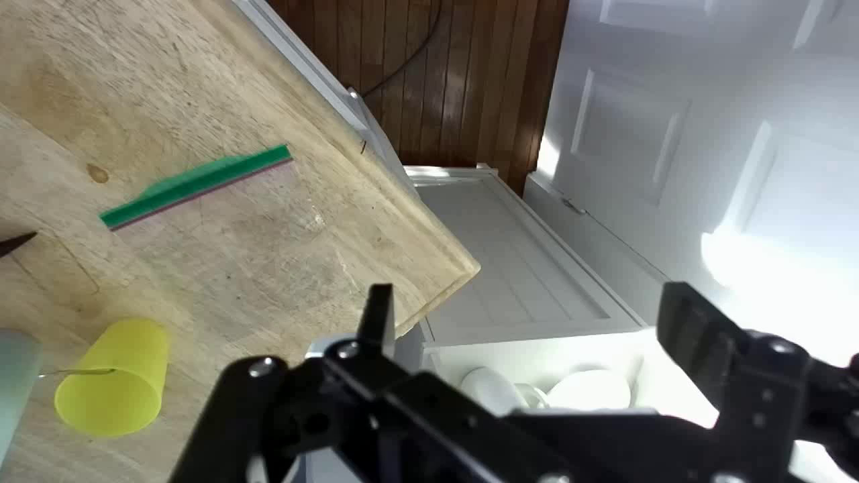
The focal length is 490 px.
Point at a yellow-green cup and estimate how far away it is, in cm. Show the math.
Pixel: (105, 403)
Endpoints: (86, 353), (158, 412)
Size in the image = √((158 − 86)² + (412 − 353)²) = 93 px
Physical size ≈ 7.8 cm
Depth = focal length × physical size ÷ size in the image = 490 × 7.8 ÷ 93 = 41.1 cm
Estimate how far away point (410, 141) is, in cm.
140.0
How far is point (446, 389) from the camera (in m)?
0.094
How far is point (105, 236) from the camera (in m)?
0.428
